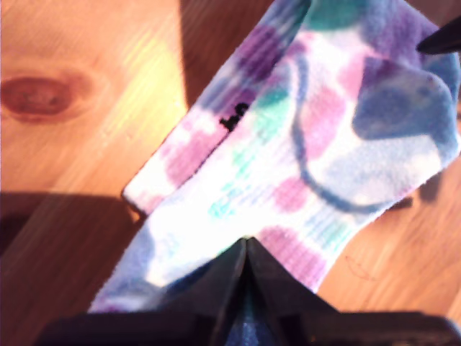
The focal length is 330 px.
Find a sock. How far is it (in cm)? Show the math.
Location: (223, 102)
Edge pixels: (204, 90), (239, 118)
Apparent size = √((239 - 204)² + (118 - 90)²) = 45 px
Real size ≈ 1.8 cm
Distance = focal length × real size / apparent size = 330 × 1.8 / 45 = 13.2 cm
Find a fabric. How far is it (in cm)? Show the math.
Location: (346, 126)
Edge pixels: (191, 110), (350, 238)
Apparent size = √((350 - 191)² + (238 - 110)²) = 204 px
Real size ≈ 8.5 cm
Distance = focal length × real size / apparent size = 330 × 8.5 / 204 = 13.8 cm
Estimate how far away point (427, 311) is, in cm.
16.3
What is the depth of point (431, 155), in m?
0.138
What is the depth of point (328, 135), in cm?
13.6
